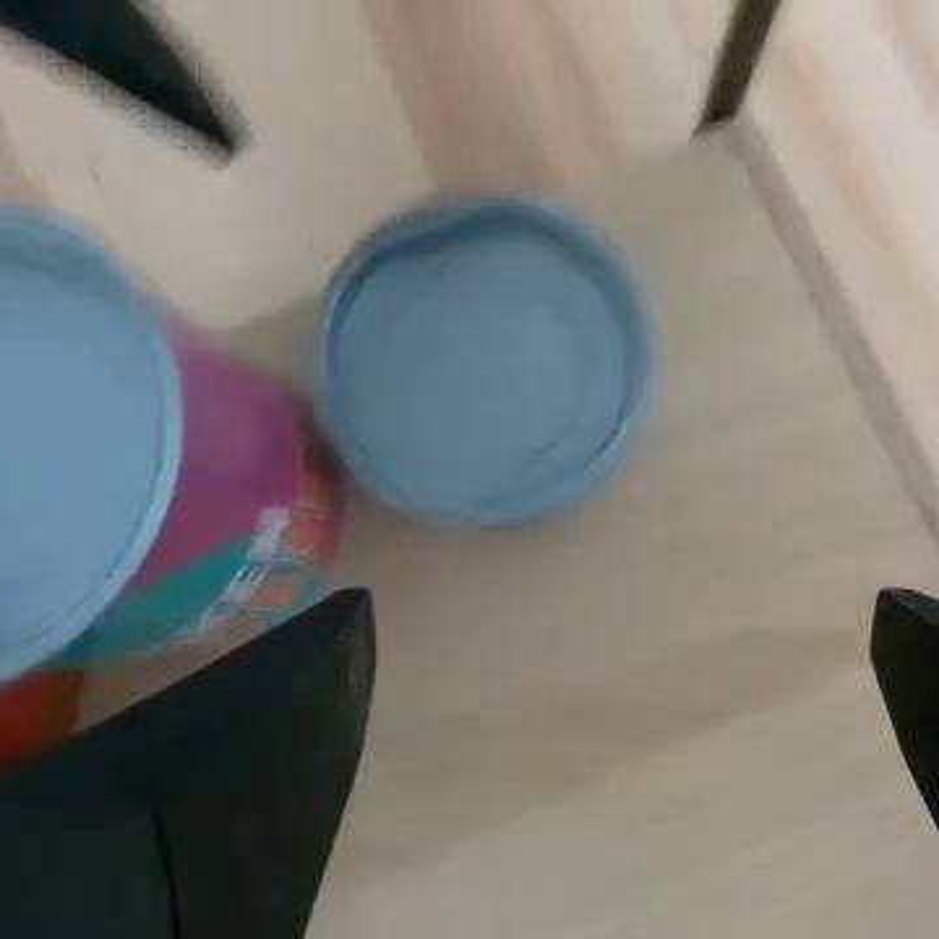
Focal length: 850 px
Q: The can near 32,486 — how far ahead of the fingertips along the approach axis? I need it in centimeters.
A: The can near 32,486 lies ahead of the gripper tips, along the gripper axis, by 1.2 cm.
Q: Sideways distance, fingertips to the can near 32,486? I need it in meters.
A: The lateral move that lines the hand up with the can near 32,486 is 0.082 m to the left.
